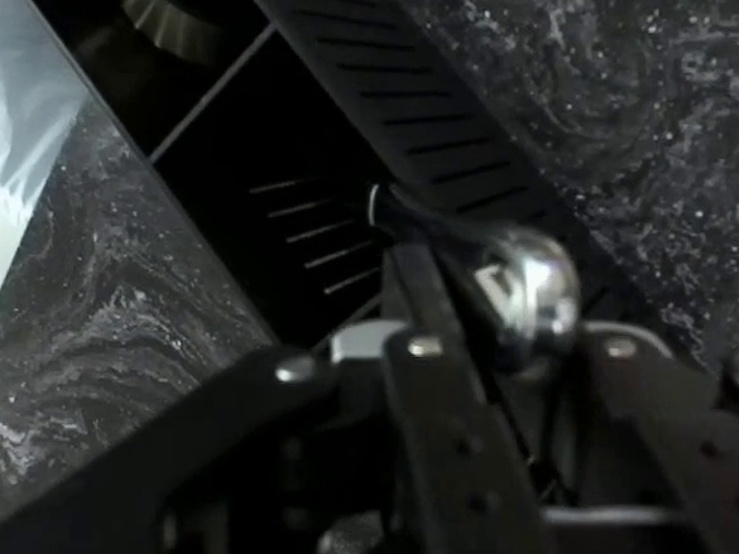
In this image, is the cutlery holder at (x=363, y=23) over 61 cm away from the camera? No
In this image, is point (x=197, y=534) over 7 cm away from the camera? Yes
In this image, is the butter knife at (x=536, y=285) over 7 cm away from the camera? Yes
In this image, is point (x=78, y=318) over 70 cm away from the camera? No
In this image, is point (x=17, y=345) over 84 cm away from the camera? No
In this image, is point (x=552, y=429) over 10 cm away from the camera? Yes
